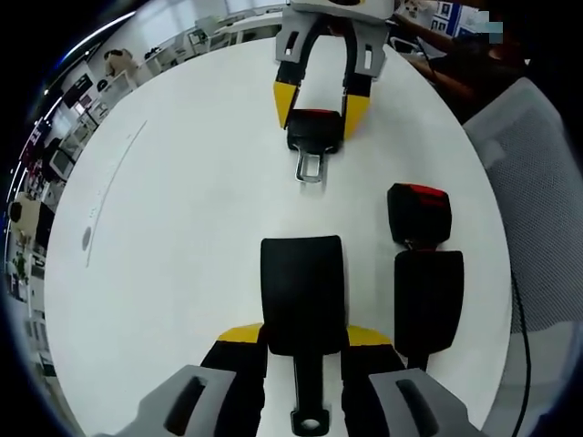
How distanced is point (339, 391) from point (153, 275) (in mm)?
196

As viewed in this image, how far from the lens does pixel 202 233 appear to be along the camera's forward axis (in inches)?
6.16

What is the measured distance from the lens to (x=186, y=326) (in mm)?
131

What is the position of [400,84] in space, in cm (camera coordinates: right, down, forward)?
(17.5, -25.6, 22.5)

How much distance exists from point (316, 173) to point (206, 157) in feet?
0.405

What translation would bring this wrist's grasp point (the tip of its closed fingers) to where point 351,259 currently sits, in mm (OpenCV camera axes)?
(36, -37, 27)

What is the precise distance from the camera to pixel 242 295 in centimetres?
13.9

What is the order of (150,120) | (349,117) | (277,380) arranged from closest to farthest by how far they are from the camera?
(277,380)
(349,117)
(150,120)

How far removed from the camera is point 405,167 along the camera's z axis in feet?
0.546

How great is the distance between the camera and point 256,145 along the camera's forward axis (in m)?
0.184

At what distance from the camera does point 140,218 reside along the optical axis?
0.551 ft

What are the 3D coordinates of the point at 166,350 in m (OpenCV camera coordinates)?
(-0.125, 0.112, 0.123)

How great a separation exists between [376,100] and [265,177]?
193 millimetres

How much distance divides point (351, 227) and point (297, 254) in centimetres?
6.1

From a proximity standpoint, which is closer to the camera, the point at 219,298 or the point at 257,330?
the point at 257,330

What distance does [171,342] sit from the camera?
0.126m

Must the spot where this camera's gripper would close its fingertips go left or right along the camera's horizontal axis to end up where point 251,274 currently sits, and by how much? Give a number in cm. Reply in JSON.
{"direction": "left", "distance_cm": 4.0}

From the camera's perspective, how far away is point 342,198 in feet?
0.521

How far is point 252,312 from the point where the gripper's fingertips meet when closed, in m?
0.043

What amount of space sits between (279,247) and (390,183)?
121 mm

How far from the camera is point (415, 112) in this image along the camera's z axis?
19.7 cm

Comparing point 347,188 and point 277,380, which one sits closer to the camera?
point 277,380

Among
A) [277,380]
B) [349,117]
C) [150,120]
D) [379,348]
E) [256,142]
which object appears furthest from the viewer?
[150,120]

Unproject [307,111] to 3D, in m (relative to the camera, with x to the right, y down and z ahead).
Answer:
(0.008, -0.121, 0.166)

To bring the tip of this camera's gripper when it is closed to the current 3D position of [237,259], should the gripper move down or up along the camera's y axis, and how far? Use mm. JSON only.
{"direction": "up", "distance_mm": 36}

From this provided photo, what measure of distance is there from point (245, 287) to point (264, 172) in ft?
0.339

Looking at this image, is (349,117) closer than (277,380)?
No
